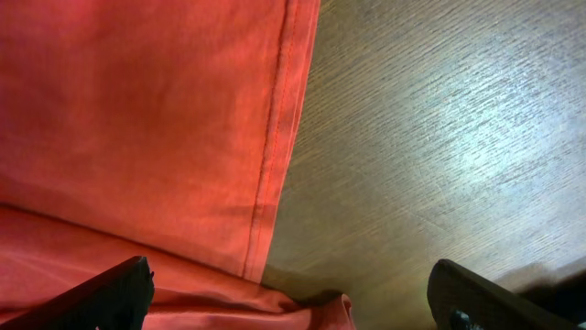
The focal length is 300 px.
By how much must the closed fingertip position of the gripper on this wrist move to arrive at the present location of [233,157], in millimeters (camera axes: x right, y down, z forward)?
(-34, -39, 85)

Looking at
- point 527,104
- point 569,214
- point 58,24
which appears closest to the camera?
point 58,24

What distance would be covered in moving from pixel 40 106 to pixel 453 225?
0.268 meters

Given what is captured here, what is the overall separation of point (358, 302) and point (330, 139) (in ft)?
0.453

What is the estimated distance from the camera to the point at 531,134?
183 millimetres

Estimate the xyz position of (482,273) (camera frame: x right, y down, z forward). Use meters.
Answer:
(0.149, 0.085, 0.227)

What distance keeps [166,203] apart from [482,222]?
216 millimetres

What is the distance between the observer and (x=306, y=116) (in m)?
0.172

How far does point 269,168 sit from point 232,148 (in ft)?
0.085

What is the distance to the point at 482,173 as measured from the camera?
0.192m

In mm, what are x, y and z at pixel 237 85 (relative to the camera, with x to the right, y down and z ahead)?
(-29, -43, 164)

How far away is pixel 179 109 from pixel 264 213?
83 millimetres

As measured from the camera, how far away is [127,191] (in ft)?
0.611

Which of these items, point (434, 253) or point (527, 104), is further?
point (434, 253)

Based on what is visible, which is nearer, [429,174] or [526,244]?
[429,174]

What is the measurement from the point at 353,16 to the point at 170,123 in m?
0.116

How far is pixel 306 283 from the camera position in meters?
0.223

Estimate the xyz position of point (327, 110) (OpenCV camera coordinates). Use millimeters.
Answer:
(21, -31, 171)

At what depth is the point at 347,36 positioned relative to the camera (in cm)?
15.6

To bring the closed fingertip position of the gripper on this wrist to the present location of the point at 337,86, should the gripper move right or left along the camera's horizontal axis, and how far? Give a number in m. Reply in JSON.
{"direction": "right", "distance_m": 0.027}

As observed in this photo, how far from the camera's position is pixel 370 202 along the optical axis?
197 millimetres

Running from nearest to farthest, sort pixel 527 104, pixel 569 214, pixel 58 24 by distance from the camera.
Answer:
pixel 58 24
pixel 527 104
pixel 569 214

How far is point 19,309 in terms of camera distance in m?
0.219

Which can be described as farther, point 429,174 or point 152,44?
point 429,174

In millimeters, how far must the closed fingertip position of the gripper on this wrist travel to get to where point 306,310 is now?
160

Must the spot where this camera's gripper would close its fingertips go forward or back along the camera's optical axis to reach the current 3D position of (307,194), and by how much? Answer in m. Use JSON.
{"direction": "forward", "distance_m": 0.098}

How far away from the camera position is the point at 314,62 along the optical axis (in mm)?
161
